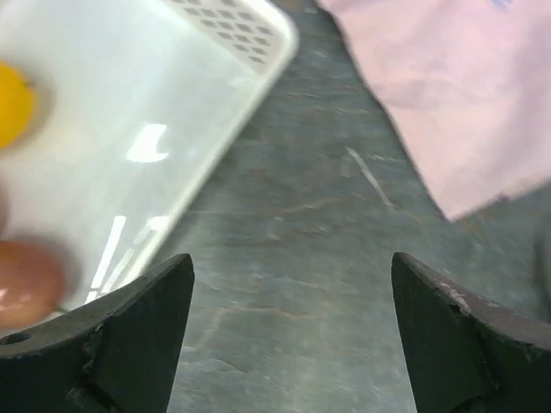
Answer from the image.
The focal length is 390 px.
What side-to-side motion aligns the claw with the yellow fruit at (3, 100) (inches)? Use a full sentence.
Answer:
The side-to-side move that centers the gripper on the yellow fruit at (3, 100) is 7.3 inches to the left.
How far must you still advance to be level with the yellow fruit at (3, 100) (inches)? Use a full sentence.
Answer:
The approach-axis offset between the TCP and the yellow fruit at (3, 100) is 5.3 inches.
